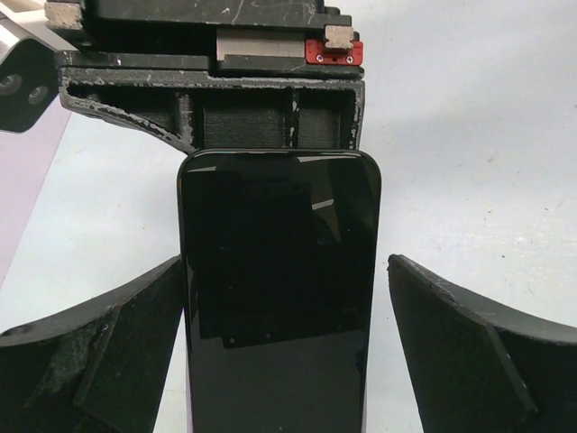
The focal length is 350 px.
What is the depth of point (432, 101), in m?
0.29
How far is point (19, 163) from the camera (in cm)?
47.0
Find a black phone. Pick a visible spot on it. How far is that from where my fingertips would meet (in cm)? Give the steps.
Where the fingertips would meet: pixel (287, 261), depth ≈ 14.9 cm
Black phone: pixel (279, 225), depth ≈ 12.0 cm
Forward = object depth - fingertip depth = 12.0 - 14.9 = -2.9 cm
Right of the fingertips ≈ -0.2 cm
Down from the fingertips ≈ -1.6 cm
Distance = √(forward² + right² + down²) = √((-2.9)² + (-0.2)² + (-1.6)²) = 3.3 cm
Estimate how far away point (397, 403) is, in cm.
23.4
